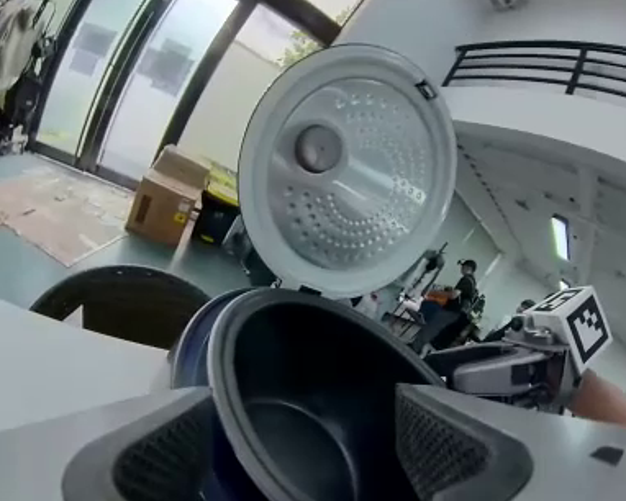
Q1. how much further is pixel (x=497, y=157) than pixel (x=156, y=59) from the cam
(in metres) A rough figure will do.
A1. Pixel (x=497, y=157) sits 1.0 m further back.

Q2. Is pixel (x=187, y=171) out past 4 m from the camera? Answer yes or no.
A2. no

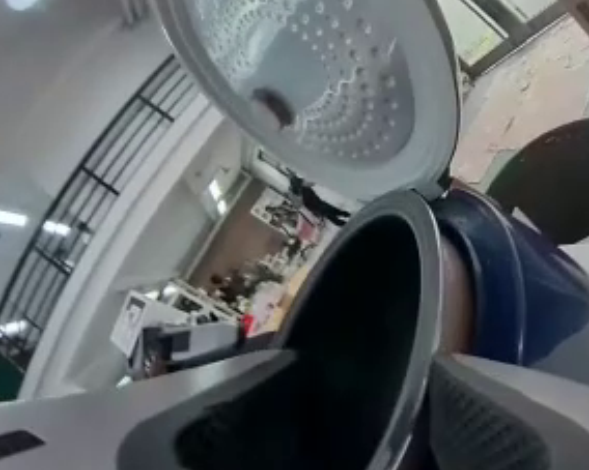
Q3. how much further is pixel (x=179, y=114) than pixel (x=571, y=52) from the cam
(in metres) A rough figure will do.
A3. Pixel (x=179, y=114) sits 3.8 m further back.

Q4. Is pixel (x=117, y=179) out past 3 m from the camera? Answer yes or no.
A4. yes

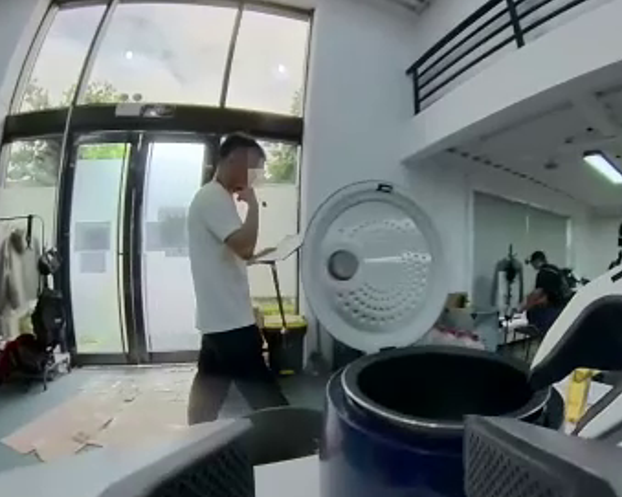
Q5. how much further is pixel (x=167, y=63) than pixel (x=514, y=66) from the cam
(in metres) A rough figure will do.
A5. Pixel (x=167, y=63) sits 1.4 m further back.

Q6. Is pixel (x=270, y=79) out past 2 m from the camera? Answer yes or no.
A6. yes

